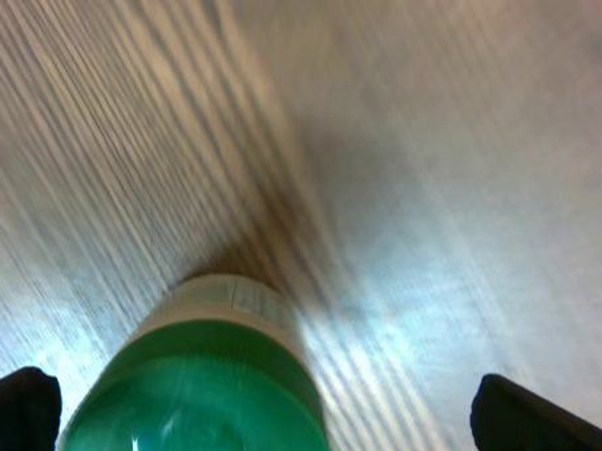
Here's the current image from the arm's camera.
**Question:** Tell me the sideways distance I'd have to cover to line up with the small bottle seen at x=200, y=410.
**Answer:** 0.5in to the left

